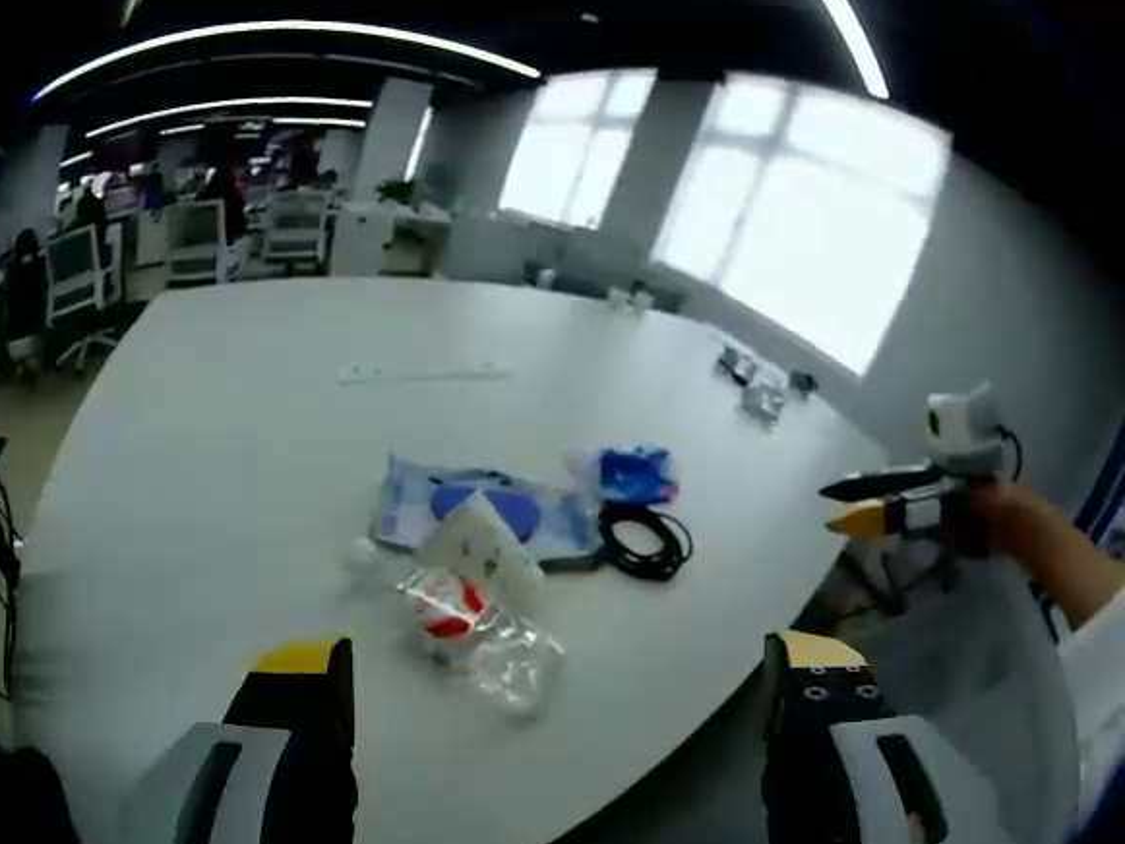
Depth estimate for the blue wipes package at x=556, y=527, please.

0.407 metres

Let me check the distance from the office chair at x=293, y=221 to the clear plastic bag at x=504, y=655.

3.163 metres

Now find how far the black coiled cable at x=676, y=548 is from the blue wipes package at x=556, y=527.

0.143 metres

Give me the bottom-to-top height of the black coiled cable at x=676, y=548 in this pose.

0.015 metres

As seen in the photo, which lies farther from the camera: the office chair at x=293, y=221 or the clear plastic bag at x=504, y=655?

The office chair

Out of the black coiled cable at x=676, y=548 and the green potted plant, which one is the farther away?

The green potted plant

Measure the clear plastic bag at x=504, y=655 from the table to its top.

0.056 metres

